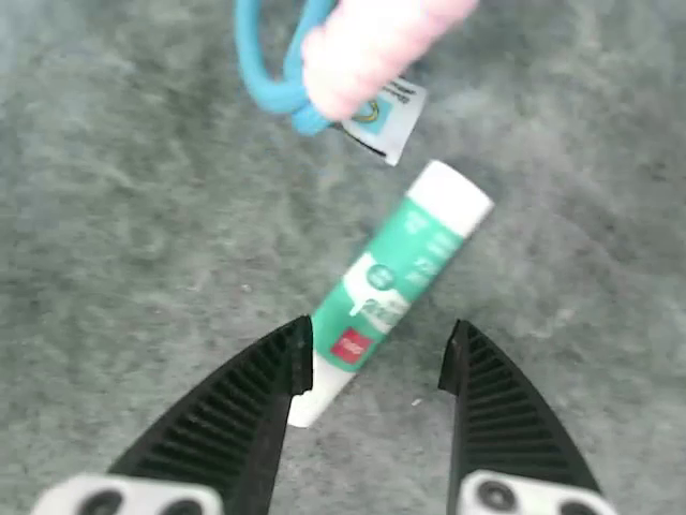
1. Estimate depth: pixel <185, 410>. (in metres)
Approximately 0.094 metres.
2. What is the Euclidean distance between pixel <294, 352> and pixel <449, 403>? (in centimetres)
Approximately 6.4 centimetres.
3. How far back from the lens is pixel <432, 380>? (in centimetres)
Approximately 15.3 centimetres.
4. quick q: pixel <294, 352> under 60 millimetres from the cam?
No.
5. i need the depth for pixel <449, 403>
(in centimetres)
Approximately 15.4 centimetres.
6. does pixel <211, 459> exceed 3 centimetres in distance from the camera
Yes.
